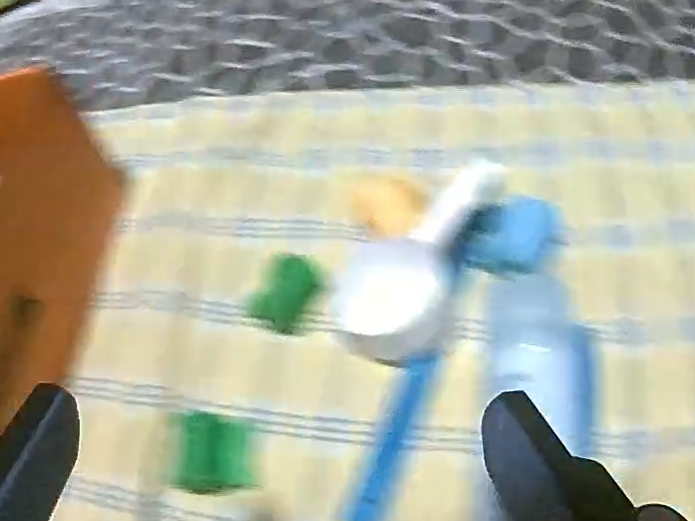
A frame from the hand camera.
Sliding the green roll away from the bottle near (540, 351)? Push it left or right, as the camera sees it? Left
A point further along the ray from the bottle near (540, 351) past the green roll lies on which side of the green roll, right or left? Left
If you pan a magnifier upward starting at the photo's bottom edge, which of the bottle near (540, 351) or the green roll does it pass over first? The green roll
